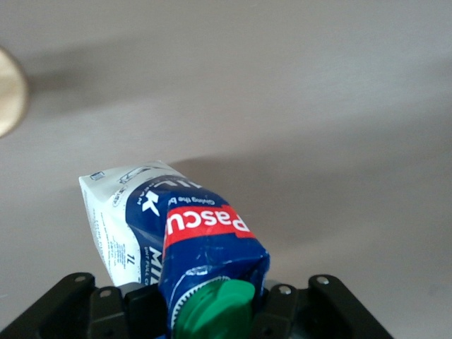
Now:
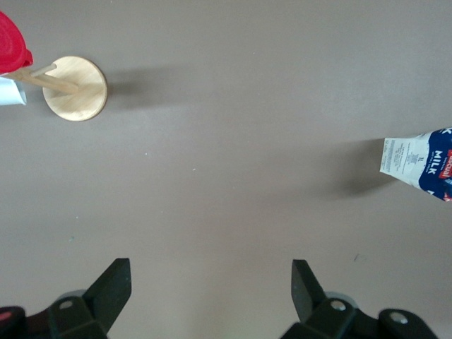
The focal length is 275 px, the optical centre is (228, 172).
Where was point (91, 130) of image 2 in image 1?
[8, 153]
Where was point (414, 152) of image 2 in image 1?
out of view
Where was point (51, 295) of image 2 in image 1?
out of view
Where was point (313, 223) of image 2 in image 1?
[369, 251]
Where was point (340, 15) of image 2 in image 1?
out of view
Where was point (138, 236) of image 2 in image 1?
hidden
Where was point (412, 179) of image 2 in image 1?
out of view
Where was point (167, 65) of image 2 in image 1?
[119, 36]
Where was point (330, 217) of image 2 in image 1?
[392, 240]
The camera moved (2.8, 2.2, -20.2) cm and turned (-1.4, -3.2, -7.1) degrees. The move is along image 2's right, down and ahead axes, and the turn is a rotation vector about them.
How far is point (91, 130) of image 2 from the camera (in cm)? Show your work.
In image 1: (8, 153)
Lens distortion: small
Corrected for the turn = (8, 153) rotated by (1.4, 3.2, 7.1) degrees = (36, 122)
Shift in x = 36 − 91 = -55 px
Pixels from centre = 36 − 228 = -192 px
Depth = (focal length × move right − pixels from centre × move ahead) ÷ shift = (275 × 2.8 − (-192) × (-20.2)) ÷ (-55) = (770 − 3878.4) ÷ (-55) = -3108.4 ÷ (-55) = 56.5 cm
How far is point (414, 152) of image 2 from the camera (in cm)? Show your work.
In image 1: out of view, so can't triangulate
Depth by eye ≈ 47.6 cm
